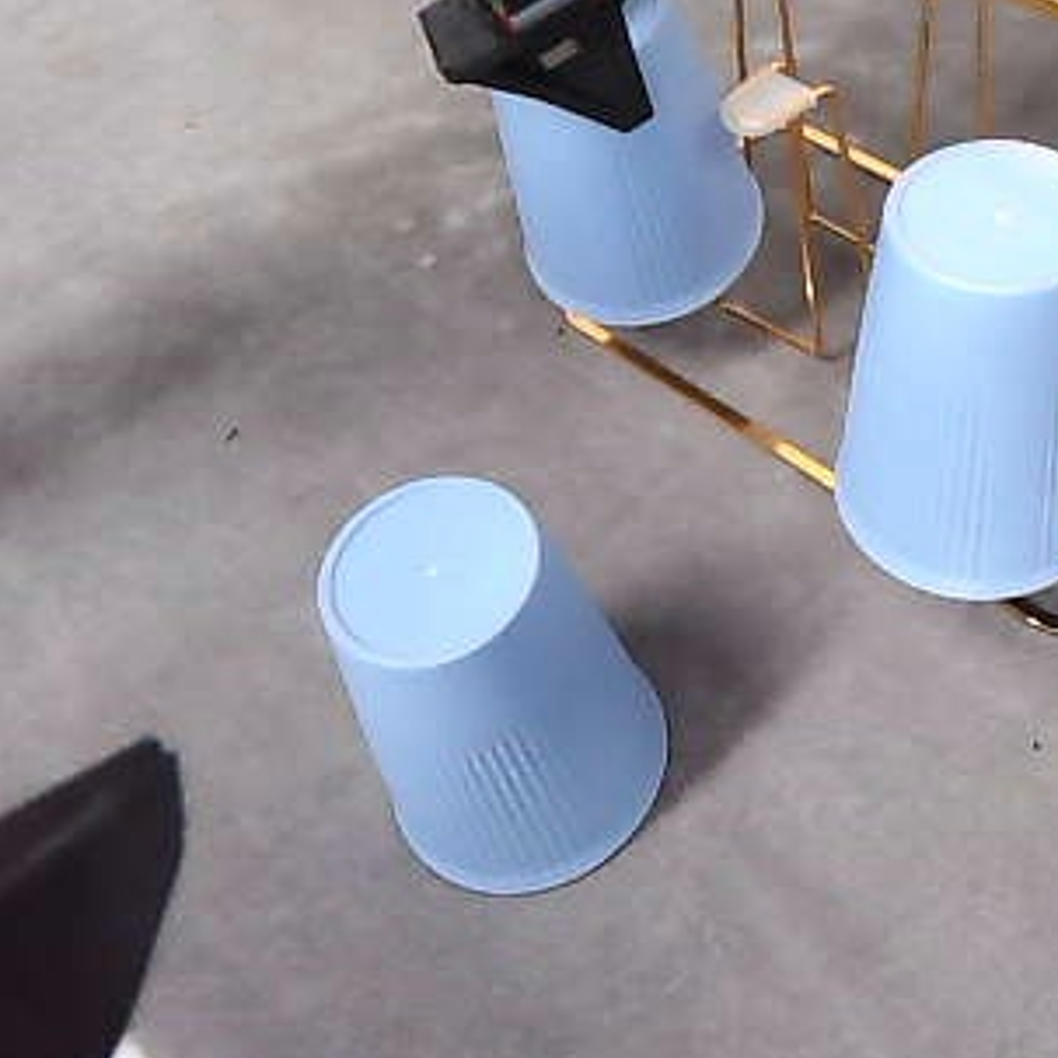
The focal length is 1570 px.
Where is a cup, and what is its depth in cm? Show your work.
Pixel: (518, 735)
Edges: (365, 730), (612, 634)
Size in the image = sqrt((612 - 365)**2 + (730 - 634)**2) = 265 px
Real size ~ 6.9 cm
Distance = focal length * real size / size in the image = 1570 * 6.9 / 265 = 40.9 cm
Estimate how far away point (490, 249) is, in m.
0.605
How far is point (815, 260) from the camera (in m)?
0.583
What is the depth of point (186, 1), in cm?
72.6
